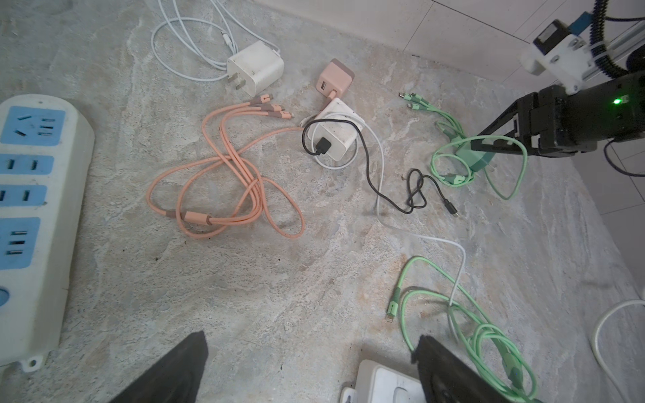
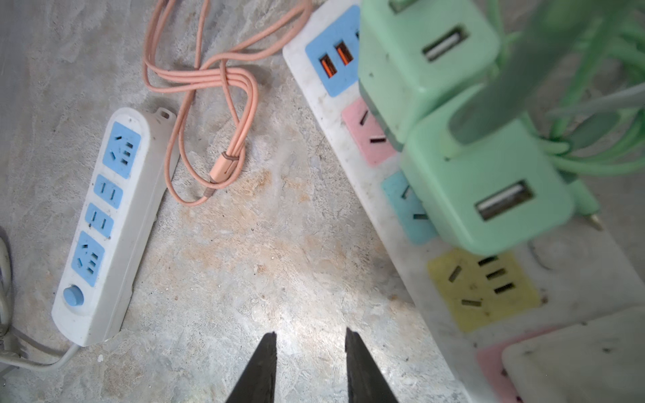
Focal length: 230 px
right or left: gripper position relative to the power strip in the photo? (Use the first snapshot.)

right

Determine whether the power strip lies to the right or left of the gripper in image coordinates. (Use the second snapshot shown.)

left

